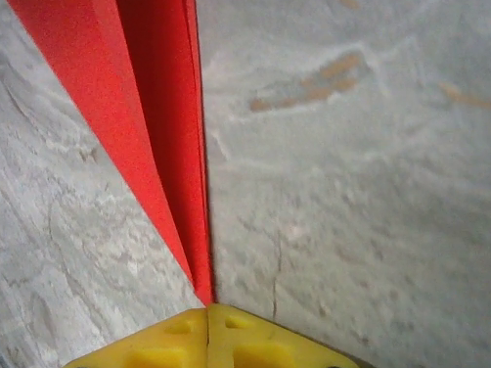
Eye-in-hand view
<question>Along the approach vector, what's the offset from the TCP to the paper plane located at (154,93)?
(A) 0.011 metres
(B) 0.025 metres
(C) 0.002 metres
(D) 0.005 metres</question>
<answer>B</answer>
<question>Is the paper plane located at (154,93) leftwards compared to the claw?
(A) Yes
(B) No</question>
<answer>A</answer>
